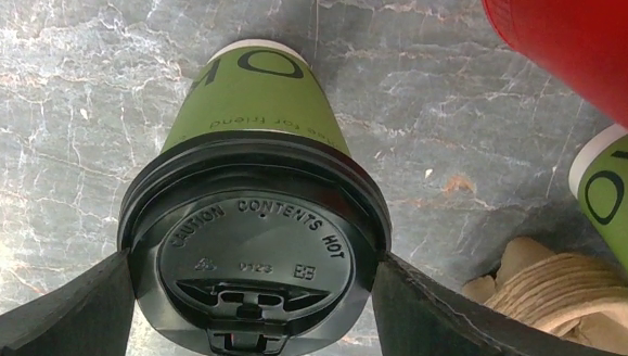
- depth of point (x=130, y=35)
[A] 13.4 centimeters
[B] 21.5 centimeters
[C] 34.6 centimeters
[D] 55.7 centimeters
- B
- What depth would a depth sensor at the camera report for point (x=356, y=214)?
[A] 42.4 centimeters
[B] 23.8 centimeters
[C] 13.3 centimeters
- C
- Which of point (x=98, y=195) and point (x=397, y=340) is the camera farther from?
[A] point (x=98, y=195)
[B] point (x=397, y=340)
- A
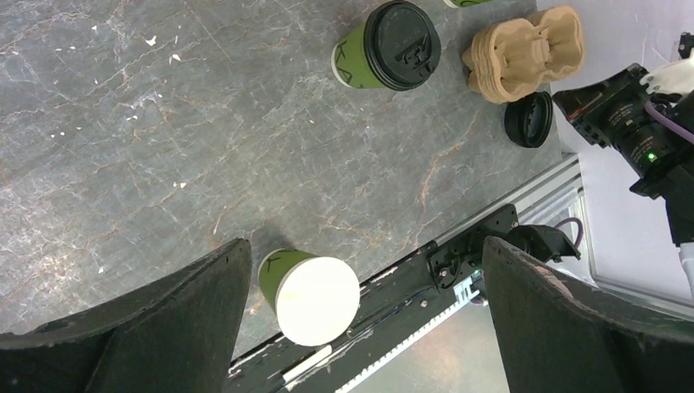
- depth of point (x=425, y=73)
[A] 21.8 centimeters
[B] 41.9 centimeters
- B
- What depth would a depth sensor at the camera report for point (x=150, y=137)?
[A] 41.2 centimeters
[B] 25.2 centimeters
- A
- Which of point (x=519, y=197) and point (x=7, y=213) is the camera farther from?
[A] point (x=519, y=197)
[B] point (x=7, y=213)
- A
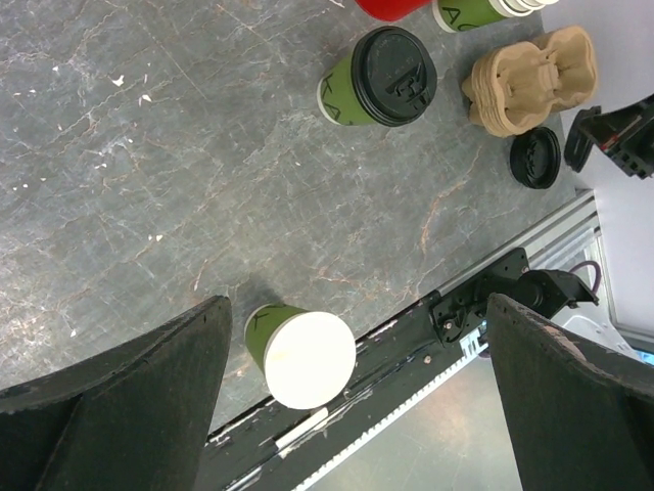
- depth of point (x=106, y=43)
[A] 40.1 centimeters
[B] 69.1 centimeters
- A
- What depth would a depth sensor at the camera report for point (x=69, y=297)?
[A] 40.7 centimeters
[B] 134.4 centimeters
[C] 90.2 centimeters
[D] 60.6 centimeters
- A
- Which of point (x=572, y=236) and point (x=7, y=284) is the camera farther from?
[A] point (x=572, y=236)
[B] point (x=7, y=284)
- A
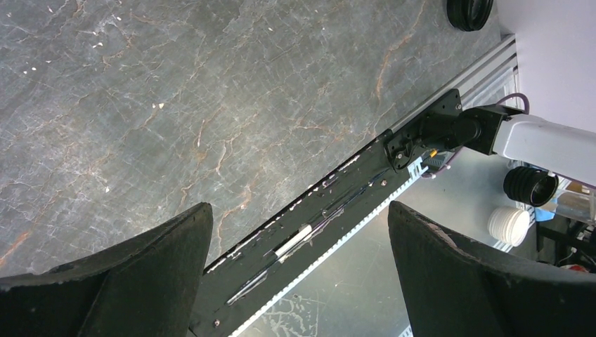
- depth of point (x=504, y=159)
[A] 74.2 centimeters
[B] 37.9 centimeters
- A
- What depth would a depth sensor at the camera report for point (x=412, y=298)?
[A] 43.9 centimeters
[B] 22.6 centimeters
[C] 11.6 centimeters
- C
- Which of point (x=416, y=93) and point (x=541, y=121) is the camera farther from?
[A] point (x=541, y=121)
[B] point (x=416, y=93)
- B
